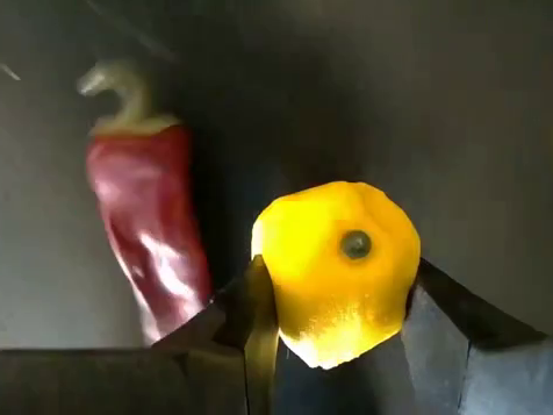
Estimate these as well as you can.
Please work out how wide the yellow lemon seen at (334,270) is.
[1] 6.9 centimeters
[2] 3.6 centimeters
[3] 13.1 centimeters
2
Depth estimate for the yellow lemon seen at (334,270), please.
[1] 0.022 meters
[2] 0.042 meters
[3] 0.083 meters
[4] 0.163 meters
3
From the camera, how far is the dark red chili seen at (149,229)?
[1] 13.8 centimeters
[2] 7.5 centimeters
1
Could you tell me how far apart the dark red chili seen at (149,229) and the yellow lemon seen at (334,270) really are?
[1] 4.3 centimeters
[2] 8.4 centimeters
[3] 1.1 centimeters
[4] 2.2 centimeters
2
